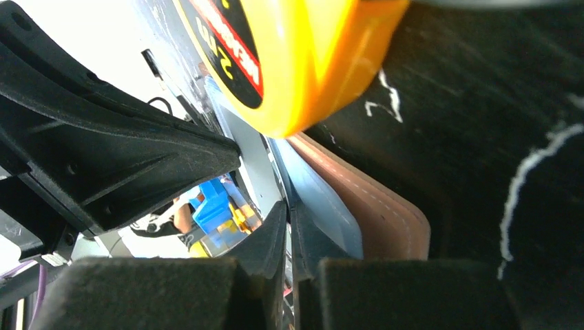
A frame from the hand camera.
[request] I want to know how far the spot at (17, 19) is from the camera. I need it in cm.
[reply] ~12.2 cm
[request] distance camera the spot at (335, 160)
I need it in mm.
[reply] ~89 mm
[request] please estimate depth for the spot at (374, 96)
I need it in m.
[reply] ~0.061 m
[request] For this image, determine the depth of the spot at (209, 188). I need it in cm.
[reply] ~82.2 cm
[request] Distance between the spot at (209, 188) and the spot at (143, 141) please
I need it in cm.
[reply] ~69.9 cm
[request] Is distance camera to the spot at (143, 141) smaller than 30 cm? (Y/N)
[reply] Y
